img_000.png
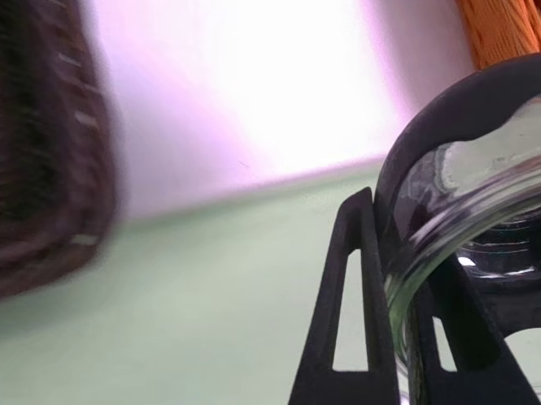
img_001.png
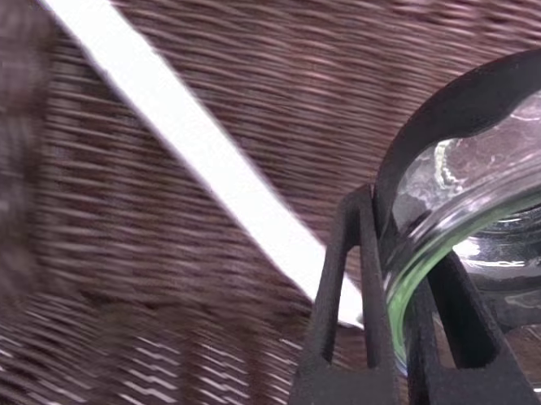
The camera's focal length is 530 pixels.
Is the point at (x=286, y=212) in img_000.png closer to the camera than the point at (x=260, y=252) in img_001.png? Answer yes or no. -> no
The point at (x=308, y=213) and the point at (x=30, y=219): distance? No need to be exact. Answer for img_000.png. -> approximately 14 cm
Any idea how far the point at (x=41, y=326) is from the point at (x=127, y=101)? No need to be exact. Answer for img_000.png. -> approximately 13 cm
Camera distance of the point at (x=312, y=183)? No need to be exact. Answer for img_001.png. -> approximately 20 cm
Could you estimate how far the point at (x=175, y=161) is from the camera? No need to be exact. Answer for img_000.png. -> approximately 30 cm
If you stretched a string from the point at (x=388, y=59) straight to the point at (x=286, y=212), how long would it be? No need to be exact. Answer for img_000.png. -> approximately 13 cm
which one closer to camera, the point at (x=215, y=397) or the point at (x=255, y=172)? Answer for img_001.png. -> the point at (x=215, y=397)
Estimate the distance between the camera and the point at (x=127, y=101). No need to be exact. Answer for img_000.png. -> approximately 30 cm
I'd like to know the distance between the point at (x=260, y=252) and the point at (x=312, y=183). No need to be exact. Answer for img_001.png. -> approximately 3 cm
